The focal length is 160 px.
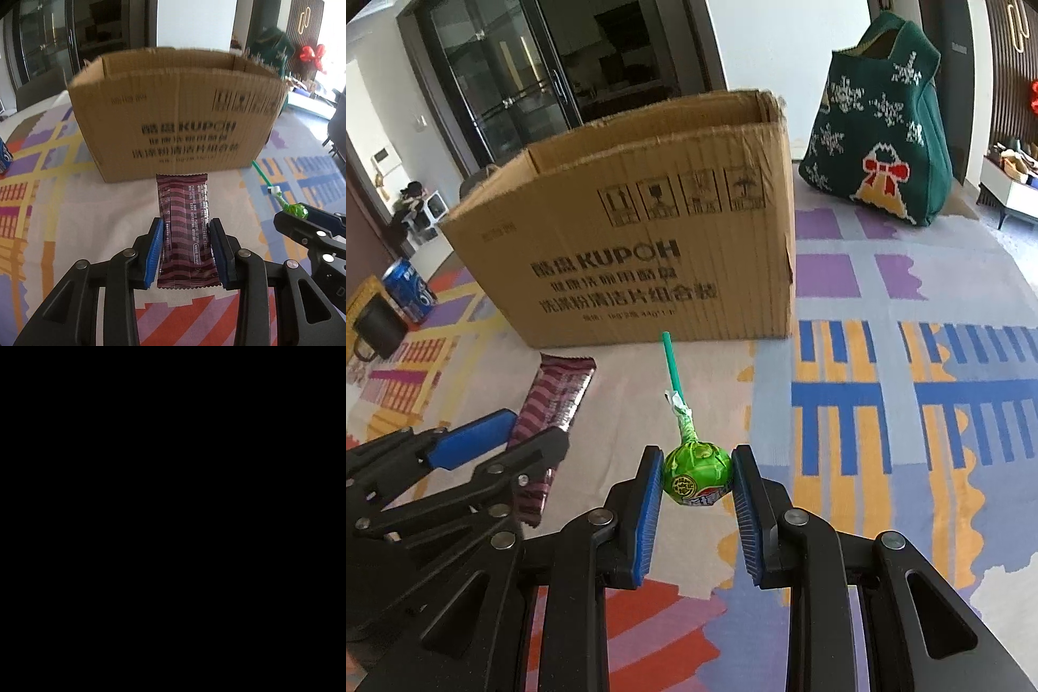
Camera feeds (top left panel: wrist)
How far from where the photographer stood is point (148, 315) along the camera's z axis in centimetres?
12.2

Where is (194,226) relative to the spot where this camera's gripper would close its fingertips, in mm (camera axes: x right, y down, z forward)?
(6, 0, -7)

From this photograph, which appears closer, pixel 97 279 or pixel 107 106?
pixel 97 279

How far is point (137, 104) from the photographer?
13.8 cm

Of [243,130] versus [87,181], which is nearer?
[243,130]

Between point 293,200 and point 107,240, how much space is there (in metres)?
0.279

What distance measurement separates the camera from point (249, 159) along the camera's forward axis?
0.225 metres

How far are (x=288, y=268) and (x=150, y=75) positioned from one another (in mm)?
160

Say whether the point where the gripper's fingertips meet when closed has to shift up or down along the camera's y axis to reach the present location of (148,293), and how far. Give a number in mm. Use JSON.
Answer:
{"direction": "down", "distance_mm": 87}

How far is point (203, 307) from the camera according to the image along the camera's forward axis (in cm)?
12.7

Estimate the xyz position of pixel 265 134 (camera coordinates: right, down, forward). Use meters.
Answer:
(0.119, -0.052, 0.186)

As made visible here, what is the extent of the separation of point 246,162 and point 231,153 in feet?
0.130

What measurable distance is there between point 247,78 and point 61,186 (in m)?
0.296

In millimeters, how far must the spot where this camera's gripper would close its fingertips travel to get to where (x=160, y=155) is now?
95

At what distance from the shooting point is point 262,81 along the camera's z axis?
4.93 inches

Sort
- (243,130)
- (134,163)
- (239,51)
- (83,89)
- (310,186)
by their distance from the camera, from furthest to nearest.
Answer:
(239,51), (310,186), (134,163), (243,130), (83,89)

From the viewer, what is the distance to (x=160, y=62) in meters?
0.223

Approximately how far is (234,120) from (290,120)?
346mm

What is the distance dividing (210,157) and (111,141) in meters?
0.125

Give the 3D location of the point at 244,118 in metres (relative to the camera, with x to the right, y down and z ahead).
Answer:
(0.078, -0.062, 0.162)

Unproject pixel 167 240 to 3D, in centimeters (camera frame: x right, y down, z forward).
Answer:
(-0.4, 5.1, 11.6)

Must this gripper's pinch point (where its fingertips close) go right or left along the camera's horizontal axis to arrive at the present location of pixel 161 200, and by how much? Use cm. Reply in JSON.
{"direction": "left", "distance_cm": 2.0}

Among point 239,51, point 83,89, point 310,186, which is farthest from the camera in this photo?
point 239,51

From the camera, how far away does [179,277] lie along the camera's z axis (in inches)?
3.95

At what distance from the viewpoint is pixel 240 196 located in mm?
215

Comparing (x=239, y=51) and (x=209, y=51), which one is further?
(x=239, y=51)

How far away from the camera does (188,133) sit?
0.569 ft
